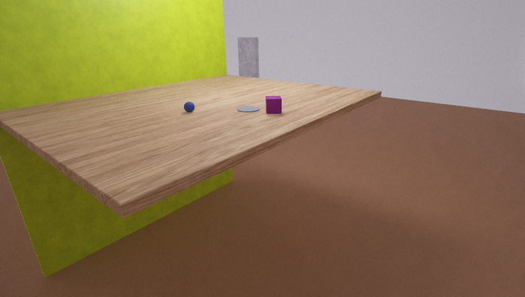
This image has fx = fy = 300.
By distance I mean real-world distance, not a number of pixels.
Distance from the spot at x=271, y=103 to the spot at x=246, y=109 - 113 mm
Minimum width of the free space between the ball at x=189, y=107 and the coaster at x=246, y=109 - 157 mm
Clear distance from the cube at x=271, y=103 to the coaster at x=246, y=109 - 25 mm
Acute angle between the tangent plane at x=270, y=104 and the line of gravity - 0°
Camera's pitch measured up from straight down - 68°
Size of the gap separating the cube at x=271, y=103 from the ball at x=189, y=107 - 266 mm
